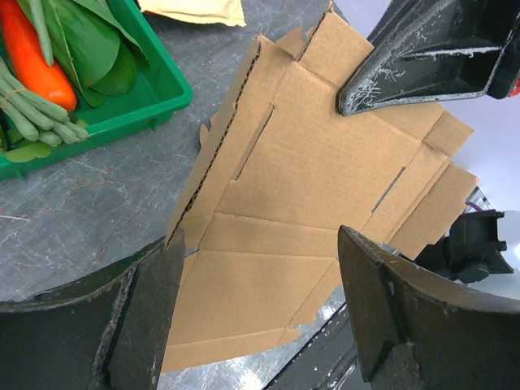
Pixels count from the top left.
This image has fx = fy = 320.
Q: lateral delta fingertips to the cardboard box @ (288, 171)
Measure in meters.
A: Right 0.014 m
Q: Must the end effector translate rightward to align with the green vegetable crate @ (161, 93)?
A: No
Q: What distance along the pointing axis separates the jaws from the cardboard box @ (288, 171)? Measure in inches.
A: 1.4 in
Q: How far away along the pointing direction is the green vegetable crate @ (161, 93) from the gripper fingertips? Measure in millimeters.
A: 288 mm
